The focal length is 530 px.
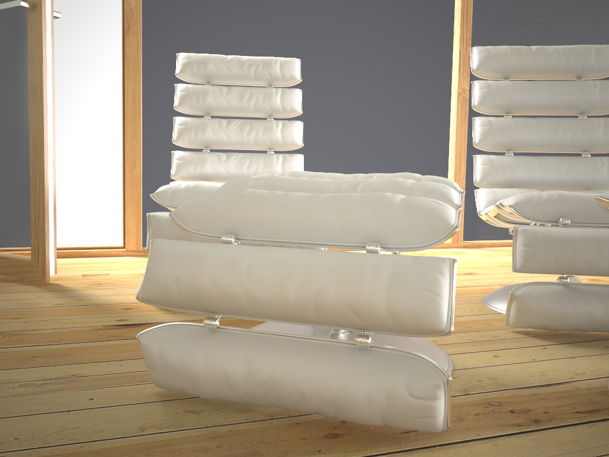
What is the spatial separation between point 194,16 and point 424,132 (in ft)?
4.73

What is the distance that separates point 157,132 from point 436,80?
163 centimetres

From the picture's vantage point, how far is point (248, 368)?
2.95 ft

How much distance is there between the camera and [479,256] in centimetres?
291

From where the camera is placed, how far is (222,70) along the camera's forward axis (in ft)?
7.74

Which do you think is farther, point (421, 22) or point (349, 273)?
point (421, 22)

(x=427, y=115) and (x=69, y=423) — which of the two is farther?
(x=427, y=115)

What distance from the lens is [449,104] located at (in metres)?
3.16

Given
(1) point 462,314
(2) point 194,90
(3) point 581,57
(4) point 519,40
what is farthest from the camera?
(4) point 519,40

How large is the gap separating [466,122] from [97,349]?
257 centimetres

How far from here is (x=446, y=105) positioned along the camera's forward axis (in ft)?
10.4

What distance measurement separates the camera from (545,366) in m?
1.21

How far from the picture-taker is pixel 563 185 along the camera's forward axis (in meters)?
1.96

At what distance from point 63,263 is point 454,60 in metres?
2.41

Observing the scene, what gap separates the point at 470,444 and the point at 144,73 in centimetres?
234

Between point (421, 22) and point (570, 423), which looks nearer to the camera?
point (570, 423)

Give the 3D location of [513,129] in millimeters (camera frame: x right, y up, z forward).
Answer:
(793, 316, 2000)

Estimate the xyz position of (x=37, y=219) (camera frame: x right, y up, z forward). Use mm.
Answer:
(-980, -26, 1933)

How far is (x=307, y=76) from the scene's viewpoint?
2.89 metres

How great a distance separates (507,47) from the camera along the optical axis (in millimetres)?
2111

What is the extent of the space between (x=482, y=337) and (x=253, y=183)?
755 millimetres

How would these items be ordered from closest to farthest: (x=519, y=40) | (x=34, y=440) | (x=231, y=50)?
(x=34, y=440) → (x=231, y=50) → (x=519, y=40)

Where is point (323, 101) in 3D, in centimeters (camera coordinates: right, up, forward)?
(11, 62, 292)
